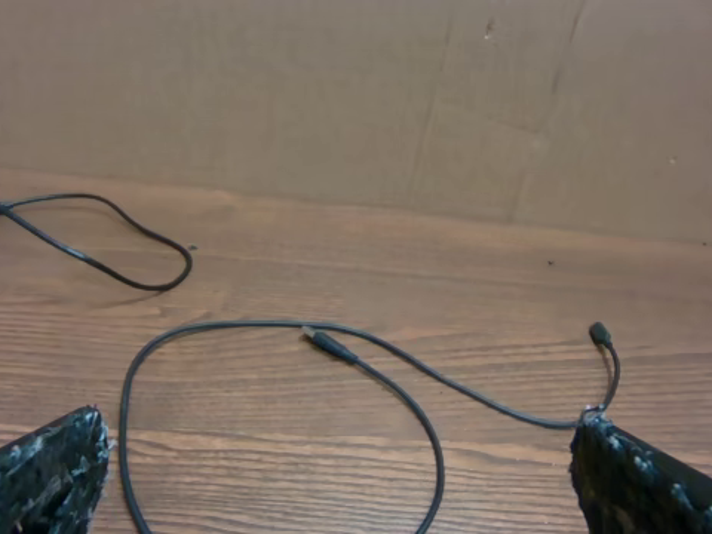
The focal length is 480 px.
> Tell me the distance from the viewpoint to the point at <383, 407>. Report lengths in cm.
33.2 cm
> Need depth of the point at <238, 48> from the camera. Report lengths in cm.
53.0 cm
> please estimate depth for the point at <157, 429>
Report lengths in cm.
28.6 cm
